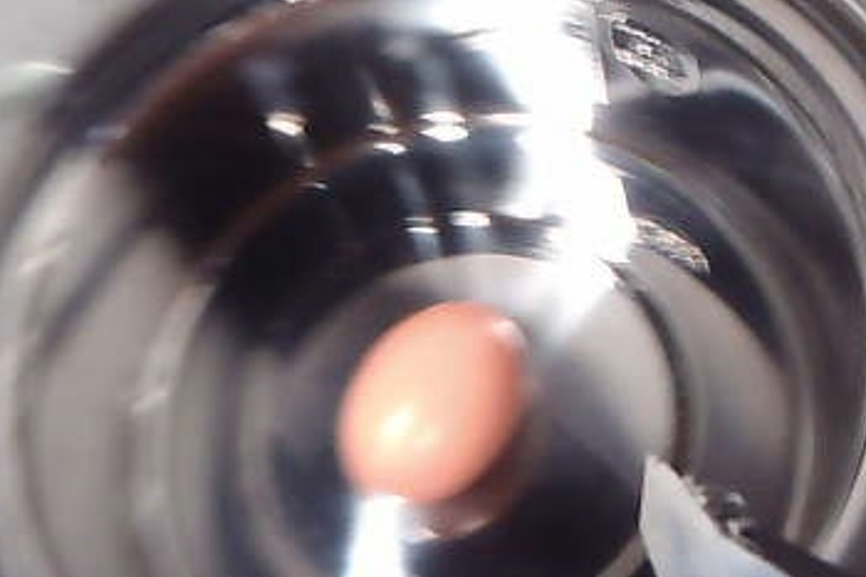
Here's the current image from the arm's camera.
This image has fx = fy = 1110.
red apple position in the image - Not in frame.
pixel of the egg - (429, 404)
